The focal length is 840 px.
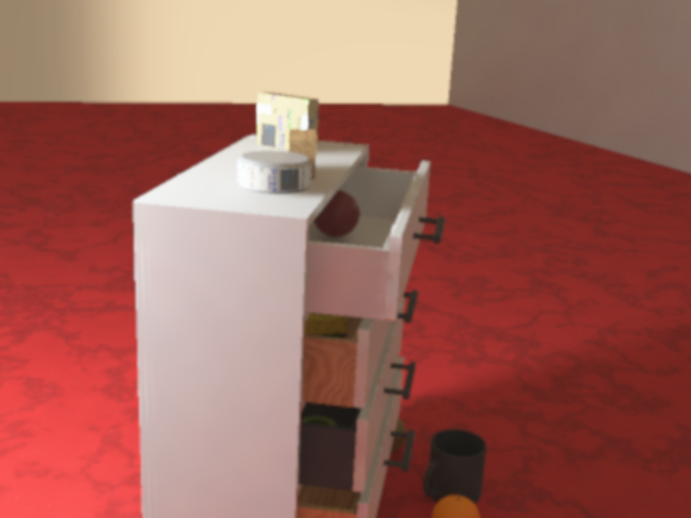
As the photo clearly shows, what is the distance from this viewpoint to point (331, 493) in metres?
1.141

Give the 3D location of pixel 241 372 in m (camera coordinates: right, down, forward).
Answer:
(-0.113, 0.125, 0.921)

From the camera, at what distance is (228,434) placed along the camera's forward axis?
94.7cm

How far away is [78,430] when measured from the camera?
1.510 m

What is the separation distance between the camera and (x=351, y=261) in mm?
882

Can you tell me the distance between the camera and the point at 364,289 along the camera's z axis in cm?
88.9

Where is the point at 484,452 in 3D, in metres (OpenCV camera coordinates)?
(0.221, 0.308, 1.321)

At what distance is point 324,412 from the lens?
113.6 cm

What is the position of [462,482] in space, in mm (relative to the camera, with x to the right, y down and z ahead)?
(185, 354, 1316)

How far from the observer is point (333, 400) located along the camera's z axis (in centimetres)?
93.4

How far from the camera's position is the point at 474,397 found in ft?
5.587

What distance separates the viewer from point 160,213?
34.71 inches
